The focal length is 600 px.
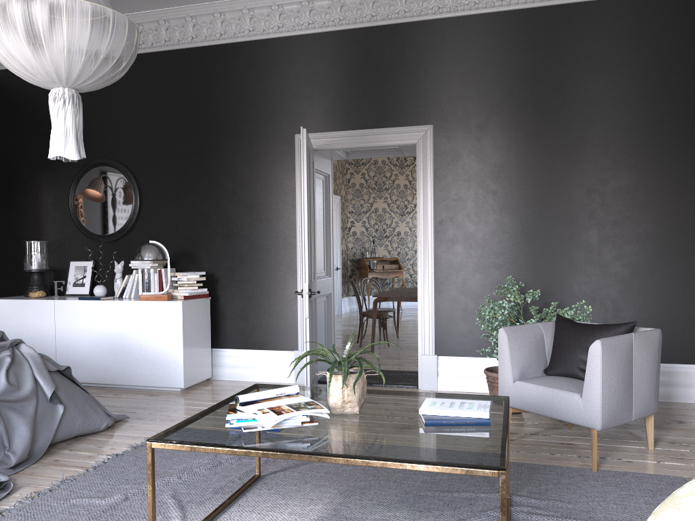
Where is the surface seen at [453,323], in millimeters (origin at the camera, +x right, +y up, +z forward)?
(1012, -483, 5731)

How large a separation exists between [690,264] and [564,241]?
1.04m

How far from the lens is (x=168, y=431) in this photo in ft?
8.54

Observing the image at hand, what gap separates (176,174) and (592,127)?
4.17m

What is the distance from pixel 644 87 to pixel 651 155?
23.5 inches

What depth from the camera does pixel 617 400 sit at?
3.61 m

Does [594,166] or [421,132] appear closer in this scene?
[594,166]

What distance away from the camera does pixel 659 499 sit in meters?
3.17

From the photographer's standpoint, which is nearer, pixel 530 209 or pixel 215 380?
pixel 530 209

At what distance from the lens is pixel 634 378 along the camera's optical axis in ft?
12.3

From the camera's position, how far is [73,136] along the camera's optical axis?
3.25m

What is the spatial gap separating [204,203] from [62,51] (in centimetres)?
340

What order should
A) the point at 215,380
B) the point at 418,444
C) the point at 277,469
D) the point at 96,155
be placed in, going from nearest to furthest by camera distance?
the point at 418,444 → the point at 277,469 → the point at 215,380 → the point at 96,155

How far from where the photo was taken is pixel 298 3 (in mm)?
5943

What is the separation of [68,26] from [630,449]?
4.16 metres

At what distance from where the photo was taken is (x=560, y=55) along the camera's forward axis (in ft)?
17.7

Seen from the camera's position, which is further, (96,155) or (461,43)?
(96,155)

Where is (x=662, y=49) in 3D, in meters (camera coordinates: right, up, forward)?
(2.71, 1.91, 5.17)

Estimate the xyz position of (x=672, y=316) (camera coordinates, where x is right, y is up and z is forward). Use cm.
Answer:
(282, -38, 522)

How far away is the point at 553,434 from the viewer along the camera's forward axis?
171 inches

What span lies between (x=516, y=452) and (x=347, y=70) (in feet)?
12.8

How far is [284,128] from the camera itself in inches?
241

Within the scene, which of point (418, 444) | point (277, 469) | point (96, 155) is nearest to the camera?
point (418, 444)
